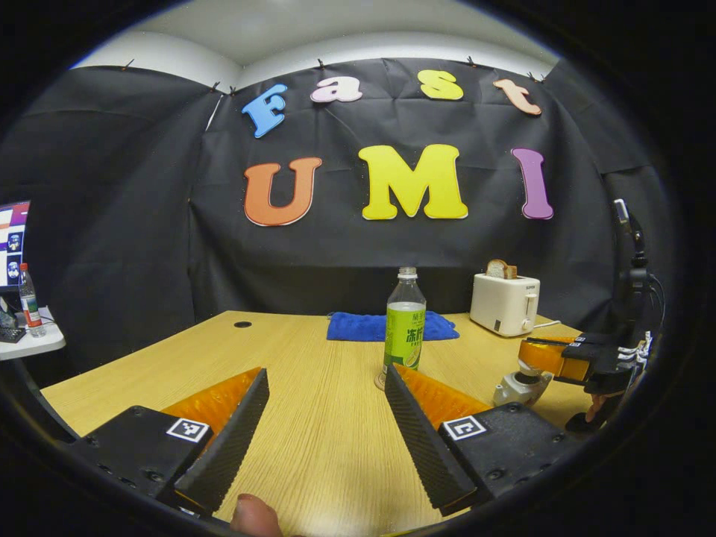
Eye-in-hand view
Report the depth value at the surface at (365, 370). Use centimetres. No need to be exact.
About 38cm.
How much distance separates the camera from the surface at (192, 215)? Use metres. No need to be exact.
About 0.71m.
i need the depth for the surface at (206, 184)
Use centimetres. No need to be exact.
About 73cm.
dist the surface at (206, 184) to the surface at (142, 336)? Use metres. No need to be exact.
About 0.69m.
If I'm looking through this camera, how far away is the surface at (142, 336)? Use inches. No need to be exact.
About 20in.
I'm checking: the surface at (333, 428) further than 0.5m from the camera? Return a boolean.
False
